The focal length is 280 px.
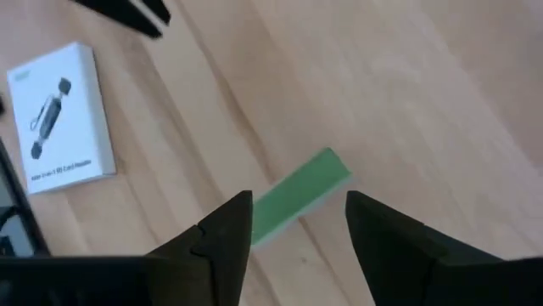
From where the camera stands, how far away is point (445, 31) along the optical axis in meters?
0.169

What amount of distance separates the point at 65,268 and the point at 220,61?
192 millimetres

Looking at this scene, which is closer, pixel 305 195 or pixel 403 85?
pixel 305 195

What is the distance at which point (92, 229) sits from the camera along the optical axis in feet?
0.774

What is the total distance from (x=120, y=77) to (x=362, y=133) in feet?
0.658

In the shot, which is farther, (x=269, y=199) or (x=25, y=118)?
(x=25, y=118)

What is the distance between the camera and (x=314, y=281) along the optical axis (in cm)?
18.9

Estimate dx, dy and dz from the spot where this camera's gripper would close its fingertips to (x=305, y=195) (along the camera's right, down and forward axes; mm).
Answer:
(3, -1, 5)

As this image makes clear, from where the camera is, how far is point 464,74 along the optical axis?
0.545 ft

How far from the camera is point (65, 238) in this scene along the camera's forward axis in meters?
0.244

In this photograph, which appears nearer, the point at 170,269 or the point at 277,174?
the point at 170,269

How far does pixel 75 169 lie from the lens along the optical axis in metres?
0.222

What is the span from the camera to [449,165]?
0.168 meters

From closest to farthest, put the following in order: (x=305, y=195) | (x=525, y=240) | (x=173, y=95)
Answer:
(x=305, y=195) < (x=525, y=240) < (x=173, y=95)

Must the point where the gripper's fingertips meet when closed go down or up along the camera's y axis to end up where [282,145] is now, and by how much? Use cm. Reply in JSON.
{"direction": "up", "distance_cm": 2.4}

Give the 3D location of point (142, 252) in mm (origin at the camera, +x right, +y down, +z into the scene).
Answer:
(-108, 81, 223)

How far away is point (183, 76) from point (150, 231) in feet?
0.419

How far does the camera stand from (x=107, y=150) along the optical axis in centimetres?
22.5

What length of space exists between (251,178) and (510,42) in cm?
18.1

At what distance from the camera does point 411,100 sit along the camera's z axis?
174 mm

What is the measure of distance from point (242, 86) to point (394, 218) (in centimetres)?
15.3

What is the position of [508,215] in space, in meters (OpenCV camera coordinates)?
(0.140, 0.036, 0.160)

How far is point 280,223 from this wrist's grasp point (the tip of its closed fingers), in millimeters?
15

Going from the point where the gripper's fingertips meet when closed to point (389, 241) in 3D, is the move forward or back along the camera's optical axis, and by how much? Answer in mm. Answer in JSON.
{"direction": "back", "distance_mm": 37}

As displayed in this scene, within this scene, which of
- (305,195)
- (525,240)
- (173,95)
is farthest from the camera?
(173,95)

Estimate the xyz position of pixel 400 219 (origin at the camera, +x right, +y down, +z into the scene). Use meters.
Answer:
(0.036, 0.019, 0.077)

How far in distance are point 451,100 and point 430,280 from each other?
148 mm
